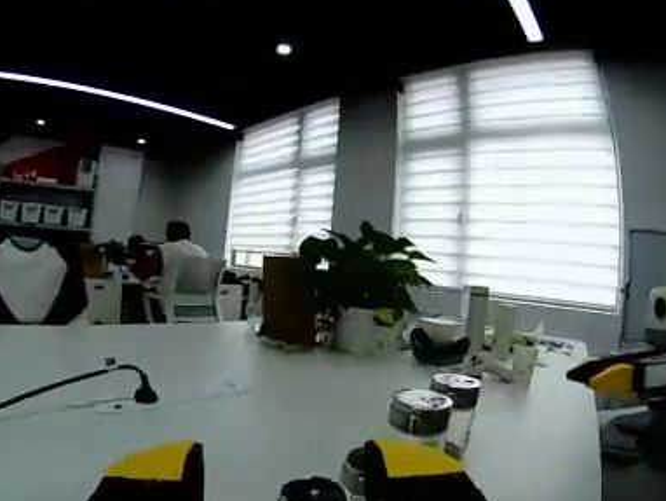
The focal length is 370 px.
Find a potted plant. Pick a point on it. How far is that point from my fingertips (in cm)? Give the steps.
Where the fingertips would meet: at (280, 423), depth ≈ 12.4 cm
Potted plant: at (363, 299), depth ≈ 99.4 cm
Ahead = object depth - fingertip depth = 99.4 - 12.4 = 87.0 cm
Right of the fingertips ≈ 21.1 cm
Down from the fingertips ≈ -0.2 cm
Straight-line distance = √(ahead² + right² + down²) = √(87.0² + 21.1² + (-0.2)²) = 89.5 cm
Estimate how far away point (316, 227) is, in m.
3.432
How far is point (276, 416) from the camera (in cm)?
51.5
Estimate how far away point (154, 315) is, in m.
2.726
